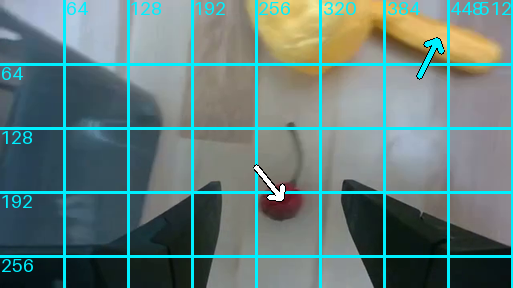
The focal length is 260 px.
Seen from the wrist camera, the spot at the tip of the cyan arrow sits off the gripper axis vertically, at 5.9 cm up.
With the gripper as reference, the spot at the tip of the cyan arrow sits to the right.
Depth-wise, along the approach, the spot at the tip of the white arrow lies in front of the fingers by 1.4 cm.
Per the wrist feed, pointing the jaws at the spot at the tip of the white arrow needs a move down.
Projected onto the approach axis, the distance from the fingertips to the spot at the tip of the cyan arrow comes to 3.1 cm.
